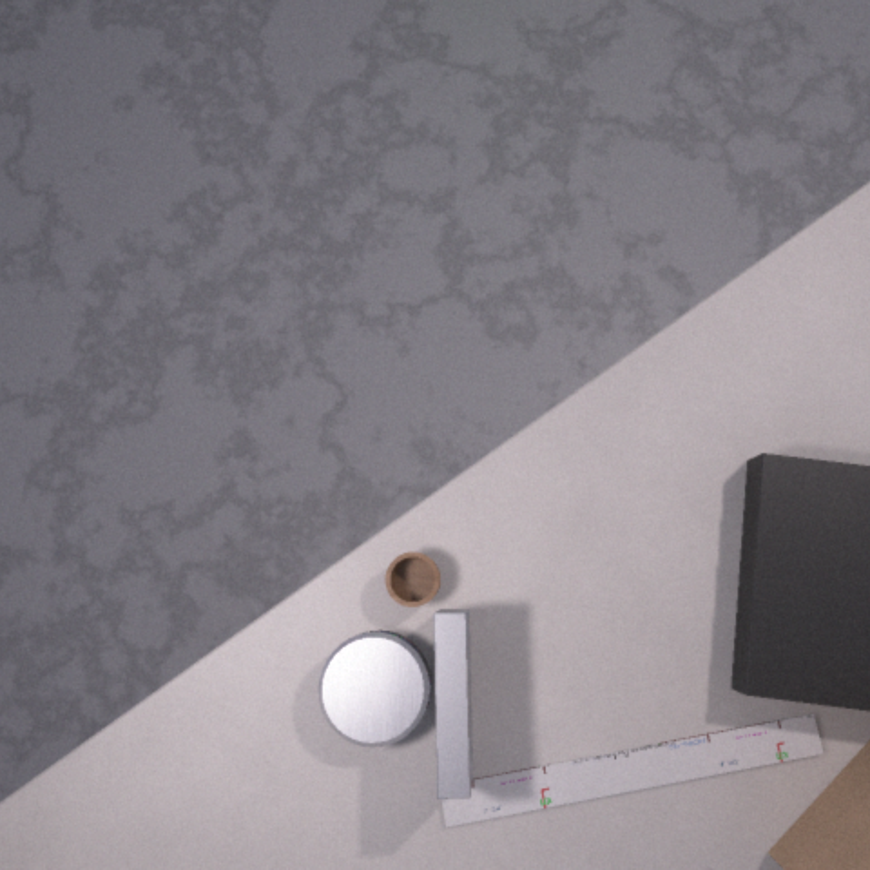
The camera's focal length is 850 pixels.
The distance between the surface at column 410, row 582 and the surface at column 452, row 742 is 0.140 m.
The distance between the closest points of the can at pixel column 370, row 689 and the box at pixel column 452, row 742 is 0.008 m.
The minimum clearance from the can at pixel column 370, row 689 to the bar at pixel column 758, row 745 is 0.048 m.
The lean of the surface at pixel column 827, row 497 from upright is 90°.
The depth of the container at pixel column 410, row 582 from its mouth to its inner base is 0.026 m.
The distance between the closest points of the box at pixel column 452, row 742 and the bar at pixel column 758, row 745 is 0.005 m.
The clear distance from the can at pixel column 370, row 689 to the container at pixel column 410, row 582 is 0.023 m.
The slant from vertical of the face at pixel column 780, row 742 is 90°.
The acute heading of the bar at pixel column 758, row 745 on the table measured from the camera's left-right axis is 10°.
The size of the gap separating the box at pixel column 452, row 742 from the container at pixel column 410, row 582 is 0.010 m.
